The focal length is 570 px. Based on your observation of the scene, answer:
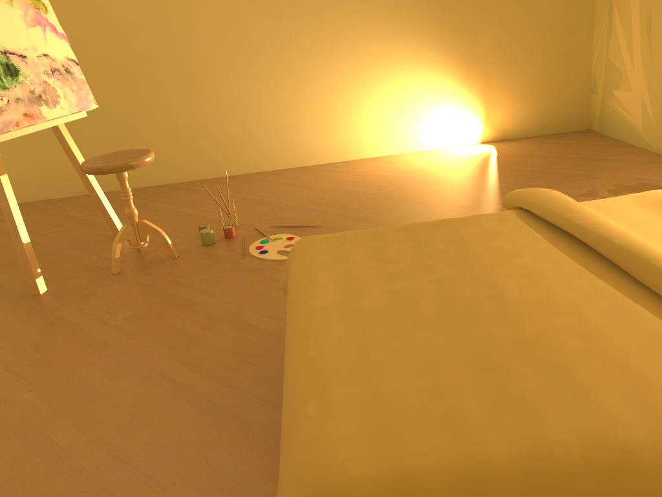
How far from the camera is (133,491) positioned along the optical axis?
1.45 m

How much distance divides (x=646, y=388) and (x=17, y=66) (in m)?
3.01

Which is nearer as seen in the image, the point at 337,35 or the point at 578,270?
the point at 578,270

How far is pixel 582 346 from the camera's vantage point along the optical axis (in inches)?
42.1

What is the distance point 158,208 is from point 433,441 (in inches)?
132

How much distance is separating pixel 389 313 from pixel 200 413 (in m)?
0.77

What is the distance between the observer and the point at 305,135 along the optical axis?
177 inches

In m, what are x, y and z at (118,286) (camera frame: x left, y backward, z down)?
(1.00, -2.71, 0.18)

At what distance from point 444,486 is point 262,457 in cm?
80

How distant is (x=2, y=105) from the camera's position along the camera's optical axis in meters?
2.67

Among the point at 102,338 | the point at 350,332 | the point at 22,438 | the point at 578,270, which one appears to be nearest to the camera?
the point at 350,332

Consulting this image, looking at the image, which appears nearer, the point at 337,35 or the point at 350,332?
the point at 350,332

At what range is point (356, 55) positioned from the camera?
430 centimetres

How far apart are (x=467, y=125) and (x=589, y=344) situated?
3.70 meters

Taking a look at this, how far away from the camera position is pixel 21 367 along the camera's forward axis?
211 centimetres

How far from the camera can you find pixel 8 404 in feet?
6.20

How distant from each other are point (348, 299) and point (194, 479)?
2.02 ft

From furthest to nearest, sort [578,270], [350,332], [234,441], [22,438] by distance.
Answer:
[22,438] → [234,441] → [578,270] → [350,332]

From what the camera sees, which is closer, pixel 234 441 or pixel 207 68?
pixel 234 441

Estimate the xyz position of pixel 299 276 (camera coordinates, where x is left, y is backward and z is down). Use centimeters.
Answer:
(8, -153, 8)

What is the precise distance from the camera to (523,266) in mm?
1411

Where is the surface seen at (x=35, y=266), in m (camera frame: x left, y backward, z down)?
(1.41, -2.74, 0.08)

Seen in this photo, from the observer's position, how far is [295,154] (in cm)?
454
